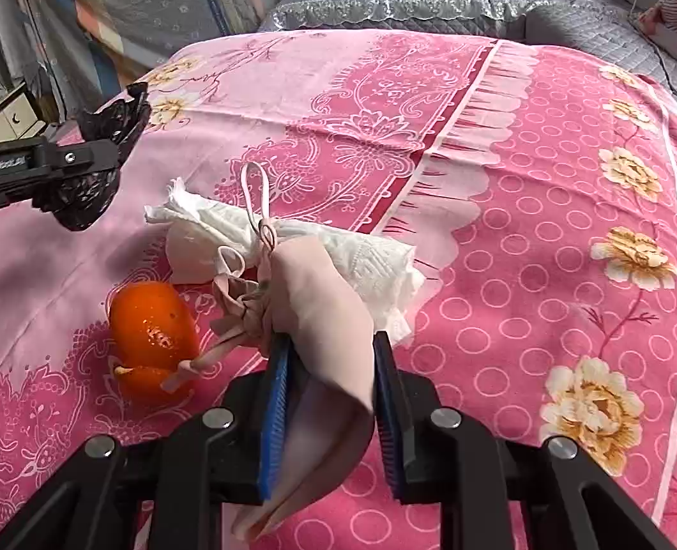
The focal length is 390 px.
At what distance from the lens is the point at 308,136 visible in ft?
0.948

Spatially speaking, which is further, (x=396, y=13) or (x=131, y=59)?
(x=131, y=59)

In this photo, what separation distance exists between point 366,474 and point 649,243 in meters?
0.186

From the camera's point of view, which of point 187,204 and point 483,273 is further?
point 187,204

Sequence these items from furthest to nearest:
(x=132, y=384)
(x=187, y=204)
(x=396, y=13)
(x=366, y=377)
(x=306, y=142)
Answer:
(x=396, y=13) → (x=306, y=142) → (x=187, y=204) → (x=132, y=384) → (x=366, y=377)

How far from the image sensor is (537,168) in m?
0.216

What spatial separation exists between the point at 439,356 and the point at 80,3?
2.590 m

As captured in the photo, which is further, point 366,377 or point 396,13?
point 396,13

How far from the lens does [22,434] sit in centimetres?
16.1

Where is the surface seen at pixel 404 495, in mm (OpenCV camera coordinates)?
(13, 44, 69)

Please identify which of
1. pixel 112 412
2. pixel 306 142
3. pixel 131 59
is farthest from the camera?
pixel 131 59

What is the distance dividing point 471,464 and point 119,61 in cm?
254.3

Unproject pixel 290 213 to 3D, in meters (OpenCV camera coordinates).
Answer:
(-0.030, -0.039, 0.245)

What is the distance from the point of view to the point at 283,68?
1.269ft

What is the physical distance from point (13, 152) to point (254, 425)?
16.7cm

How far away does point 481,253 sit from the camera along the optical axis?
7.49 inches

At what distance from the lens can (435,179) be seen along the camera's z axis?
232 millimetres

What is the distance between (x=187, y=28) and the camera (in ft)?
5.391

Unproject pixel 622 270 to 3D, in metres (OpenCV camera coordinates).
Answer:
(0.142, 0.001, 0.159)

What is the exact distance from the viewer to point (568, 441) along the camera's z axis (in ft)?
0.228

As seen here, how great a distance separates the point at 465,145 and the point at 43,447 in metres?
0.322

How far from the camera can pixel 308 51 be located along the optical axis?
1.327ft

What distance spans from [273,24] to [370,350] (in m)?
1.450
